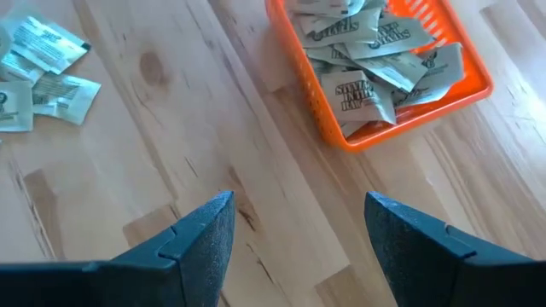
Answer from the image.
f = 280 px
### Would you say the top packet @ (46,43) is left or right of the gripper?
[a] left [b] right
a

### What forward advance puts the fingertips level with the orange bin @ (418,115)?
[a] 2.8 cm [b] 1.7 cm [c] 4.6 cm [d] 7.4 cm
d

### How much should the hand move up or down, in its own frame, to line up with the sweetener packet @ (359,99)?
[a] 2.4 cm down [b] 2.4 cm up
b

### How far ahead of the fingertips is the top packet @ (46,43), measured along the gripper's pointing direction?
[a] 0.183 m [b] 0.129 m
b

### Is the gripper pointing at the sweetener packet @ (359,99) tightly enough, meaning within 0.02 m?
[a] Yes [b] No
b

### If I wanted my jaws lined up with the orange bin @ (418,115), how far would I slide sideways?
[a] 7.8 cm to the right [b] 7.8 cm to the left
a

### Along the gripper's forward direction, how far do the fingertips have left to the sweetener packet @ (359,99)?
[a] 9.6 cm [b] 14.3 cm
a

